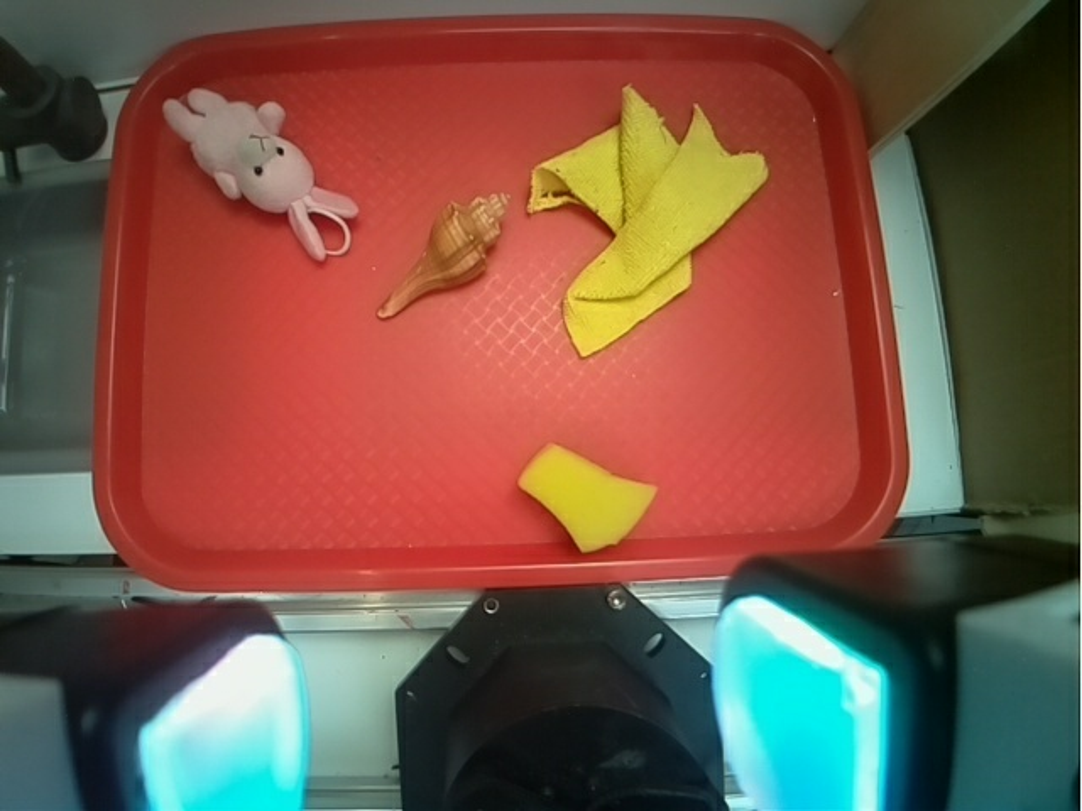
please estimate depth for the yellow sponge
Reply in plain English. Roughly 25.4 centimeters.
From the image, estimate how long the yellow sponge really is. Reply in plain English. I'd put the yellow sponge at 5.7 centimeters.
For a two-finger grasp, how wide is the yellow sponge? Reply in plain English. That'd be about 3.3 centimeters.
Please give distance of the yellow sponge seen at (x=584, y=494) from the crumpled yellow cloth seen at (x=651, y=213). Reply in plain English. My estimate is 13.7 centimeters.
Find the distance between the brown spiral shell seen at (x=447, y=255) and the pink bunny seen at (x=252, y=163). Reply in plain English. Roughly 10.4 centimeters in a straight line.
